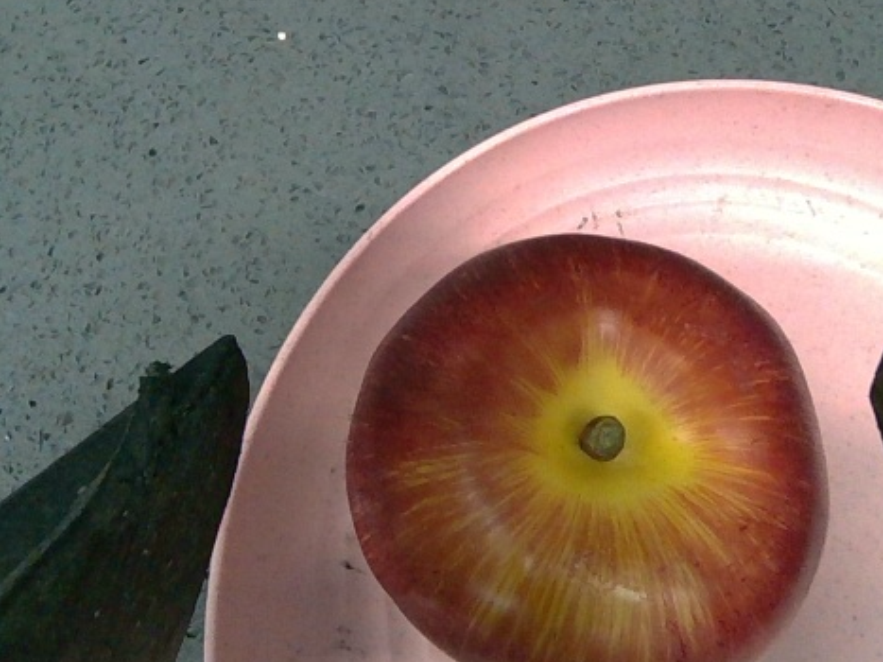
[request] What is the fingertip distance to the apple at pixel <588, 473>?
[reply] 0.6 in
